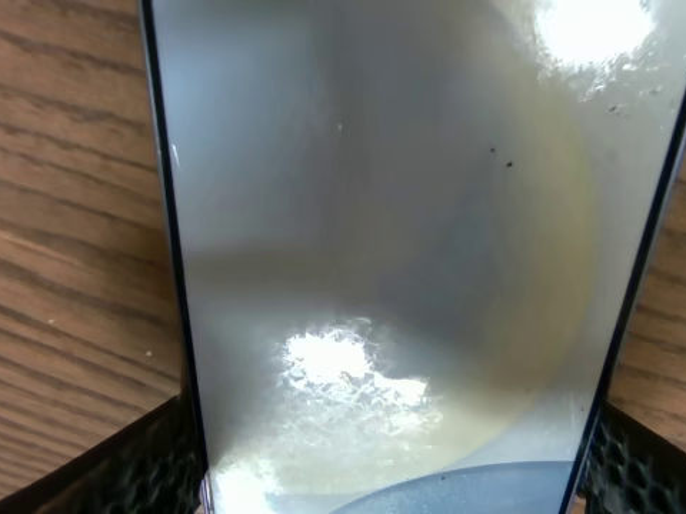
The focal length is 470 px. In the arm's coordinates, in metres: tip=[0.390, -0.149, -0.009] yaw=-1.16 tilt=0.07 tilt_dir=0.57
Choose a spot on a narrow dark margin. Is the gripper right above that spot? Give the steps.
Narrow dark margin: at (659, 207)
Going straight down, the gripper lands at: (393, 422)
Error right in the image ~ 0.043 m
Error up in the image ~ 0.047 m
Image right, in the arm's axes = (cos(yaw), sin(yaw)) = (cos(-1.16), sin(-1.16)) = (0.399, -0.917)
Image up, in the arm's axes = (-sin(yaw), cos(yaw)) = (0.917, 0.399)
Move = error right * image right + error up * image up = 0.043 * (0.399, -0.917) + 0.047 * (0.917, 0.399) = (0.060, -0.021) m
Target = tip + move = (0.390, -0.149) + (0.060, -0.021) = (0.450, -0.170) m
Length of the move = sqrt(0.060**2 + (-0.021)**2) = 0.064 m
Lined up (within 0.02 m)? 0.064 >= 0.02, so no
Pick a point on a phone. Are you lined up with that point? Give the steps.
Phone: at (420, 147)
Going straight down, the gripper lands at: (393, 422)
Error right in the image ~ 0.004 m
Error up in the image ~ 0.056 m
Image right, in the arm's axes = (cos(yaw), sin(yaw)) = (cos(-1.16), sin(-1.16)) = (0.399, -0.917)
Image up, in the arm's axes = (-sin(yaw), cos(yaw)) = (0.917, 0.399)
Move = error right * image right + error up * image up = 0.004 * (0.399, -0.917) + 0.056 * (0.917, 0.399) = (0.053, 0.019) m
Target = tip + move = (0.390, -0.149) + (0.053, 0.019) = (0.443, -0.130) m
Length of the move = sqrt(0.053**2 + 0.019**2) = 0.056 m
Lined up (within 0.02 m)? 0.056 >= 0.02, so no
